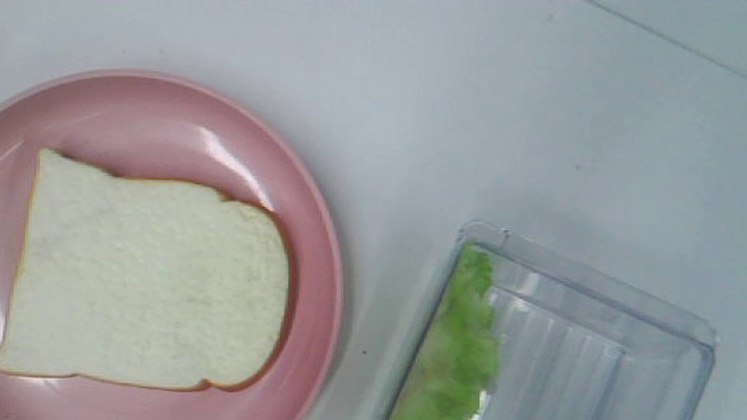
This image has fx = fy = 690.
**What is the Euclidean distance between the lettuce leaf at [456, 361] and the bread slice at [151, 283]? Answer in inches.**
5.7

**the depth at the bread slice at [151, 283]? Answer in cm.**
32.6

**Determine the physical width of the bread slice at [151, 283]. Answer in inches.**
4.9

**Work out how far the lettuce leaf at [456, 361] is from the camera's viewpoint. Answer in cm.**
28.5

